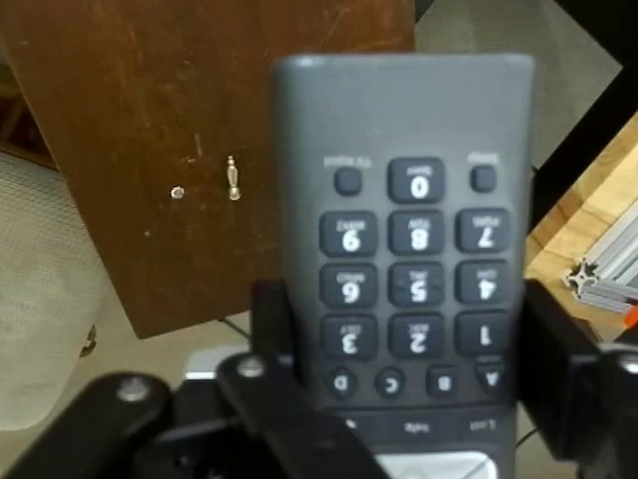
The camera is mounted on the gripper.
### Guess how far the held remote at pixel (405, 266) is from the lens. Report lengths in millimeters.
about 145 mm

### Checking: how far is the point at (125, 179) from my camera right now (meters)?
about 0.804 m

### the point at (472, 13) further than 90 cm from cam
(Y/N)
Y

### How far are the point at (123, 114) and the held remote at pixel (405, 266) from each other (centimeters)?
about 65.5 cm

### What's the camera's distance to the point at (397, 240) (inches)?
about 5.7 in

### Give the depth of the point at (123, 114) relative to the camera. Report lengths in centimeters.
about 75.1 cm

